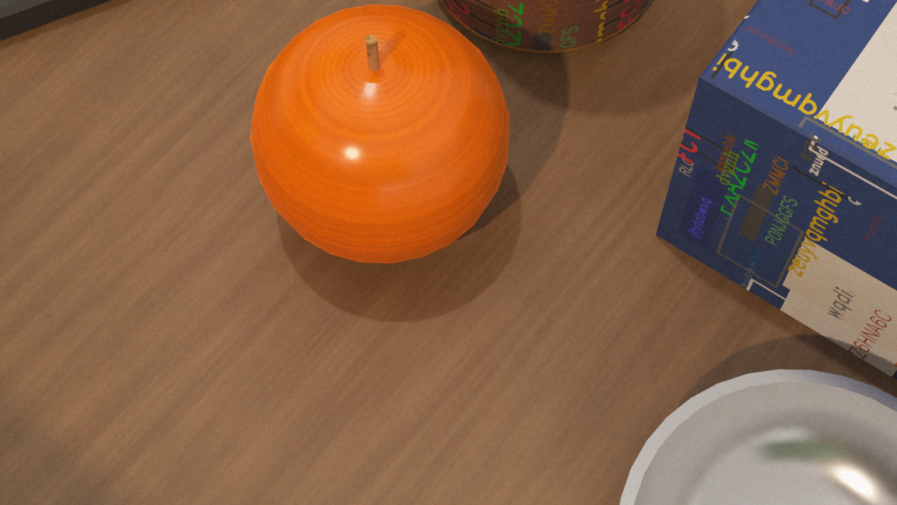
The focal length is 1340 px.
distance camera the surface at <343, 263>
Answer: 34.2 cm
distance camera the surface at <331, 235>
Answer: 30.9 cm
distance camera the surface at <879, 319>
Answer: 30.9 cm
distance camera the surface at <258, 487>
Answer: 31.5 cm
distance camera the surface at <484, 217>
Answer: 34.7 cm
distance camera the surface at <394, 214>
Answer: 30.2 cm
